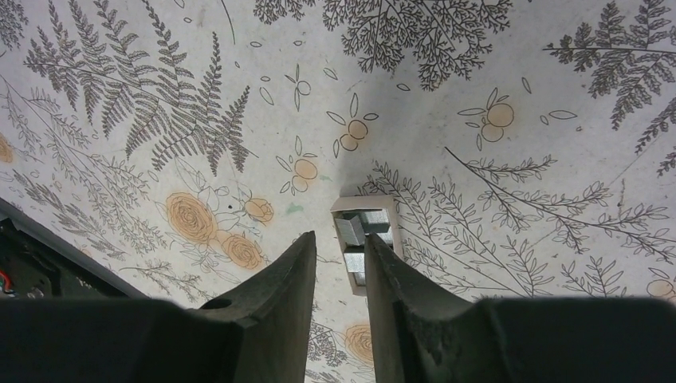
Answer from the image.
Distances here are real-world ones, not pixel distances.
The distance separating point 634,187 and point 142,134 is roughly twenty-five centimetres.
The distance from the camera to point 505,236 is sixteen centimetres.
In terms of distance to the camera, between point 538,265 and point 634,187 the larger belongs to point 538,265.
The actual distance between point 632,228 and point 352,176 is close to twelve centimetres.
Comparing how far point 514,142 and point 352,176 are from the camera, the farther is point 352,176.
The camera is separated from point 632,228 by fourteen centimetres.
